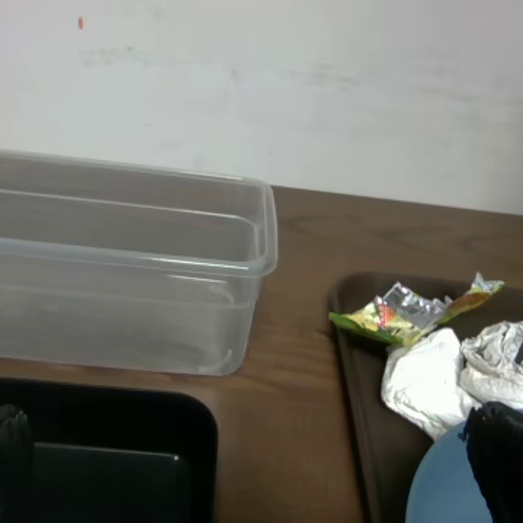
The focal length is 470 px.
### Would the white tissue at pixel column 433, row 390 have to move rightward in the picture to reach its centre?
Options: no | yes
no

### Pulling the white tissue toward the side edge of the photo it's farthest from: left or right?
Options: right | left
left

